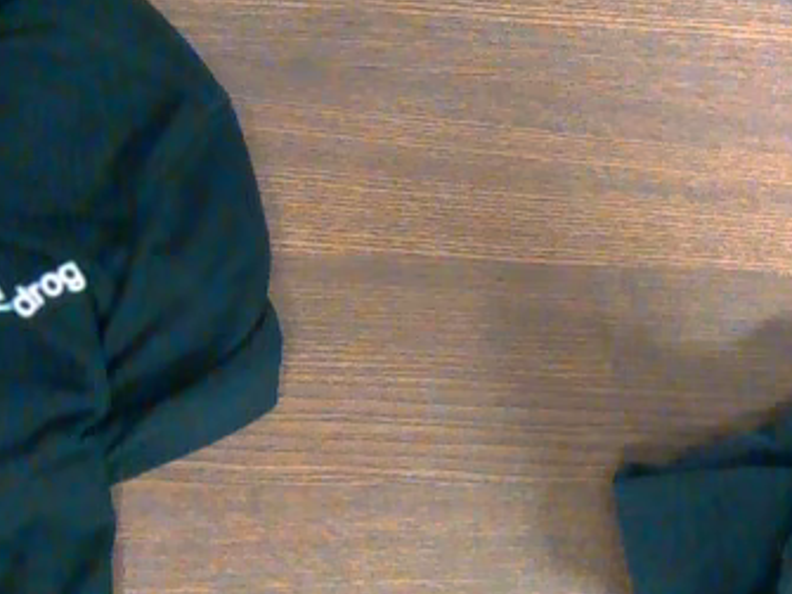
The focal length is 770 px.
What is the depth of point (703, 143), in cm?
39.0
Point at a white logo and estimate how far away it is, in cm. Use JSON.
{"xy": [60, 282], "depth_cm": 30.9}
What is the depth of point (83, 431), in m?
0.31
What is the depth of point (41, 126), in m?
0.32
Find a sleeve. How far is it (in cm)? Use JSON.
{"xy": [192, 334], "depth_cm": 32.2}
